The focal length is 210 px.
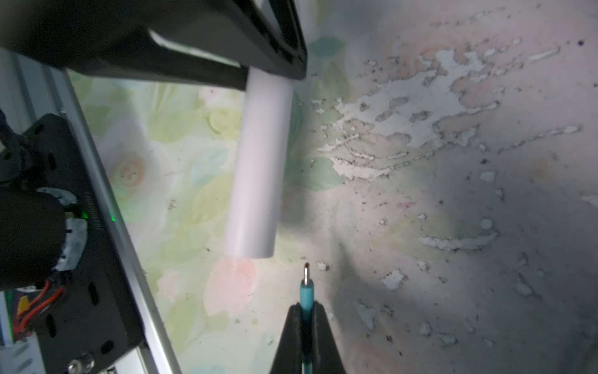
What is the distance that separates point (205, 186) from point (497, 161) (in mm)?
188

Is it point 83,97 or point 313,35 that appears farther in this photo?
point 83,97

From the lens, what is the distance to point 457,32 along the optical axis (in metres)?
0.14

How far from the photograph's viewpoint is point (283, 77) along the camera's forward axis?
0.10 metres

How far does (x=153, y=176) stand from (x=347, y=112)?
0.16 metres

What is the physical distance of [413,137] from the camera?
0.435ft

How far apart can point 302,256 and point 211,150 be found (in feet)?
0.33

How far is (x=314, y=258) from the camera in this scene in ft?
0.43

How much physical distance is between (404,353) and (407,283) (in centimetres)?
3.5

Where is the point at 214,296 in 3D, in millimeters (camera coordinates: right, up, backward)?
(-59, -65, -141)

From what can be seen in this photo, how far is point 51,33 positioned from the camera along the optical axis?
2.11 inches

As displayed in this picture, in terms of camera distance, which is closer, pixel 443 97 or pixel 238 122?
pixel 443 97

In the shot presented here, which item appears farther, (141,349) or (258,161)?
(141,349)

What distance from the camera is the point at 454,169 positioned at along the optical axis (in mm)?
126

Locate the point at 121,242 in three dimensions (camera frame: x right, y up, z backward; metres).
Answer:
(-0.140, -0.035, -0.162)

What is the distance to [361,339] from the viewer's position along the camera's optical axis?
0.12 metres

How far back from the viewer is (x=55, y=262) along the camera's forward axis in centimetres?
14.3

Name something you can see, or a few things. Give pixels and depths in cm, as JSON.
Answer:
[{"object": "teal plug", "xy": [305, 290], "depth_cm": 9.0}]
